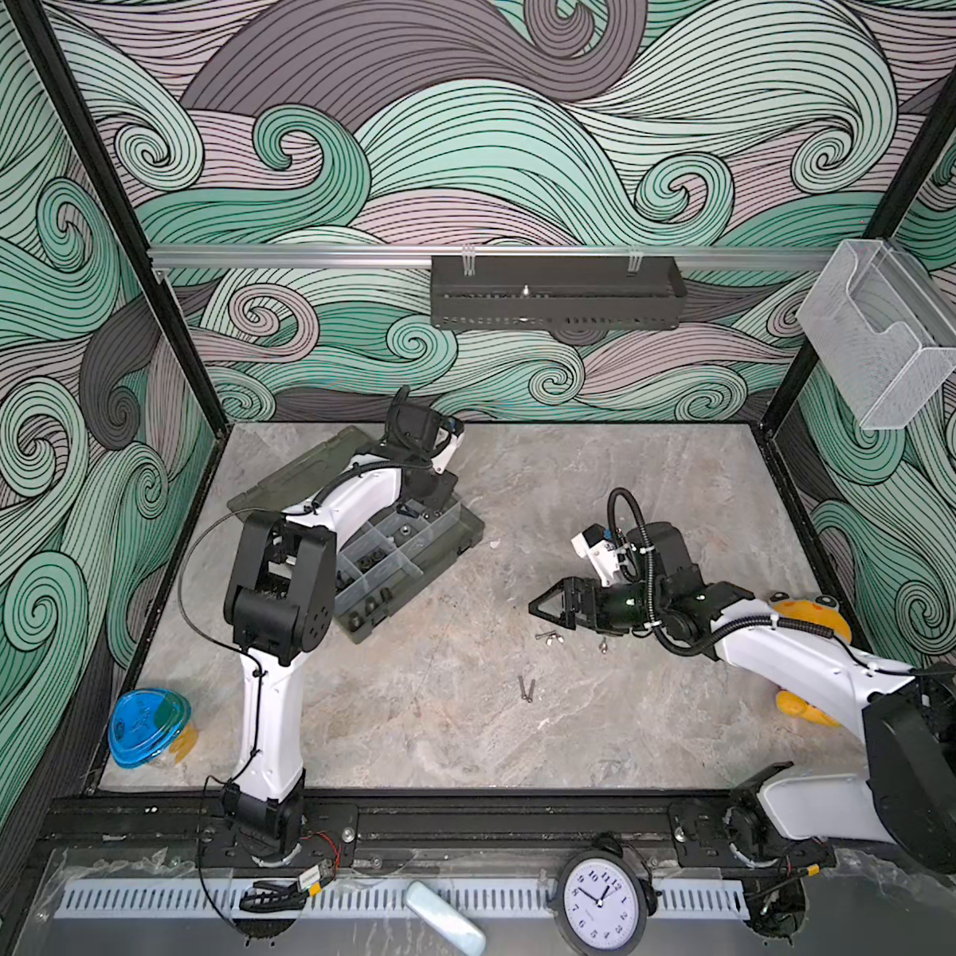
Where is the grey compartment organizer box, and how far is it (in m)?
(405, 549), 0.978 m
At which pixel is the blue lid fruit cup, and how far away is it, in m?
(150, 726), 0.744 m
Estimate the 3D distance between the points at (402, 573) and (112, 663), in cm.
47.3
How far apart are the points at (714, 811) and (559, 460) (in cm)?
64.0
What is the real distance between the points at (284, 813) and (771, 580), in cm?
82.9
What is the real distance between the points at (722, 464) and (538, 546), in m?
0.436
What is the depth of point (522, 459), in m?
1.181
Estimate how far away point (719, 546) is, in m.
1.044
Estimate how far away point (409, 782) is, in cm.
79.8
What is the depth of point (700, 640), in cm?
63.6
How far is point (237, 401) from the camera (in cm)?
123.7
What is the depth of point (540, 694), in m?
0.873
